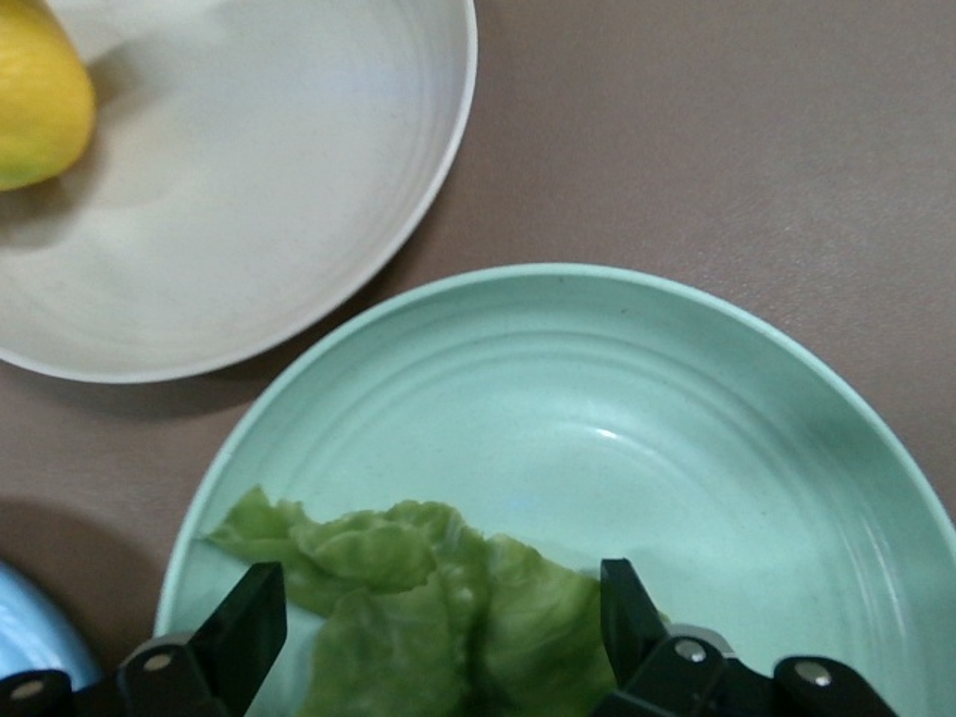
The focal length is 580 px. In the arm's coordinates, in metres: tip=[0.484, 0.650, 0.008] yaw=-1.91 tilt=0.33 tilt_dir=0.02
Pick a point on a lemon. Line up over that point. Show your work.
Lemon: at (48, 103)
Going straight down, the gripper lands at: (443, 571)
Gap right in the image ≈ -0.112 m
Gap up in the image ≈ 0.137 m
Image right, in the arm's axes = (cos(yaw), sin(yaw)) = (cos(-1.91), sin(-1.91)) = (-0.333, -0.943)
Image up, in the arm's axes = (-sin(yaw), cos(yaw)) = (0.943, -0.333)
Move = gap right × image right + gap up × image up = -0.112 × (-0.333, -0.943) + 0.137 × (0.943, -0.333) = (0.166, 0.060) m
Target = tip + move = (0.484, 0.650) + (0.166, 0.060) = (0.650, 0.710) m
Distance to move = √(0.166² + 0.060²) = 0.177 m
Lined up to begin with (within 0.02 m)? 0.177 ≥ 0.02, so no
